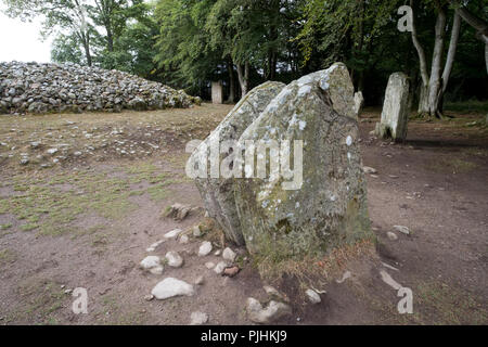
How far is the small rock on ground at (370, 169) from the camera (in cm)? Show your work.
Edges: (362, 168), (377, 171)
Actual size ~ 37.9 cm
Size in pixels = sqrt((377 - 362)**2 + (171 - 168)**2) = 15 px
Focal length ~ 250 px
Depth = focal length * actual size / size in pixels = 250 * 37.9 / 15 = 631.7 cm
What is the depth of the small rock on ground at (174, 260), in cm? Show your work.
Edges: (166, 259), (183, 259)
Actual size ~ 19.5 cm
Size in pixels = 183 - 166 = 17 px
Depth = focal length * actual size / size in pixels = 250 * 19.5 / 17 = 286.8 cm
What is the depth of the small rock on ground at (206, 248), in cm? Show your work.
Edges: (204, 241), (204, 256)
Actual size ~ 18.0 cm
Size in pixels = 256 - 241 = 15 px
Depth = focal length * actual size / size in pixels = 250 * 18.0 / 15 = 300.0 cm
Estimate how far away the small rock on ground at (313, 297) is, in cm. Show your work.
Edges: (309, 288), (317, 303)
Actual size ~ 14.6 cm
Size in pixels = sqrt((317 - 309)**2 + (303 - 288)**2) = 17 px
Depth = focal length * actual size / size in pixels = 250 * 14.6 / 17 = 214.7 cm
